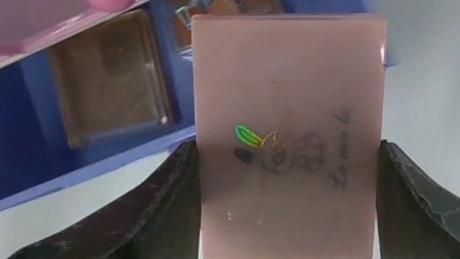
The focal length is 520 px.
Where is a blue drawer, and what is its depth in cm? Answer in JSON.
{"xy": [11, 158], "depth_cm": 29.6}
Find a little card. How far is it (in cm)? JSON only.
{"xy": [287, 68], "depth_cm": 13.9}
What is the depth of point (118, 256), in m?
0.07
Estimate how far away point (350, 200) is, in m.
0.15
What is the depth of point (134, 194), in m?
0.10
